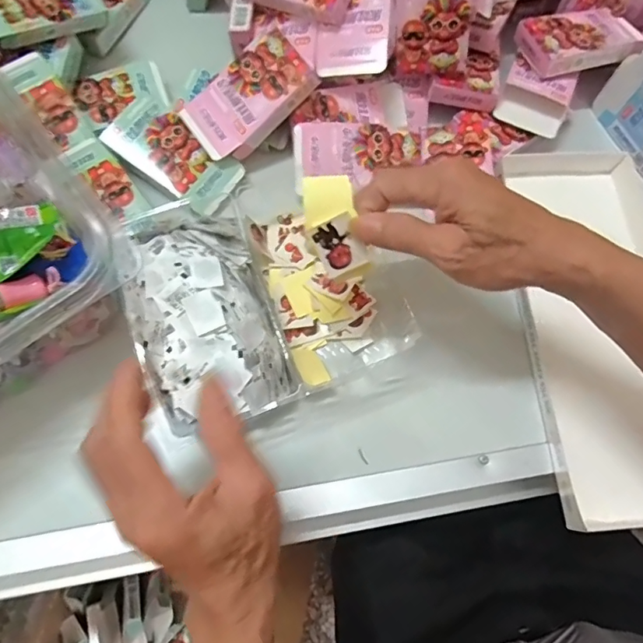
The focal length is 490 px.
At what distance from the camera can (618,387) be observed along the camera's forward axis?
1.400 feet

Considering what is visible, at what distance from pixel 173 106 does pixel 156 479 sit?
38.2cm

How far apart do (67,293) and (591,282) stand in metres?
0.327

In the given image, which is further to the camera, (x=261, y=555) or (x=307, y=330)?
(x=307, y=330)

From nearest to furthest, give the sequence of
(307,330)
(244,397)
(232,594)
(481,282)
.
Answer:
(232,594) < (481,282) < (244,397) < (307,330)

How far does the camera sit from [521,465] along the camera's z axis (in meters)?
0.407

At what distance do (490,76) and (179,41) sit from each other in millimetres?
345

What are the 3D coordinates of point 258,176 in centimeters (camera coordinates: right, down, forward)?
(-6.1, -14.2, 48.1)

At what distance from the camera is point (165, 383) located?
359 millimetres

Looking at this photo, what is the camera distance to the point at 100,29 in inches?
19.88

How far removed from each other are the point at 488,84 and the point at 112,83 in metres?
0.369

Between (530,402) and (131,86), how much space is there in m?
0.479

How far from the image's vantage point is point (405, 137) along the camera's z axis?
457 mm

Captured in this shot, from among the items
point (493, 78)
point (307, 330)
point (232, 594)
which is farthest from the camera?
point (493, 78)

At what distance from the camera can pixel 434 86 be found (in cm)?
48.3

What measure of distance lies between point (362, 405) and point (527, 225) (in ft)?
0.664

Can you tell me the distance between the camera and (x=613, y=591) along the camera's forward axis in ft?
1.529

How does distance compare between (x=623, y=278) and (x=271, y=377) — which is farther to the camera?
(x=271, y=377)

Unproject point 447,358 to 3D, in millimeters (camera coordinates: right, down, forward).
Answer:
(111, 33, 435)

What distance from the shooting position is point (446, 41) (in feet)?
1.463

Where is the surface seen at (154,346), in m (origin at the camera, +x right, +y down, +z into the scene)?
(-0.122, 0.019, 0.360)

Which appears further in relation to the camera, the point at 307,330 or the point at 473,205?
the point at 307,330

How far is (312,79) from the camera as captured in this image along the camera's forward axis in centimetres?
43.3
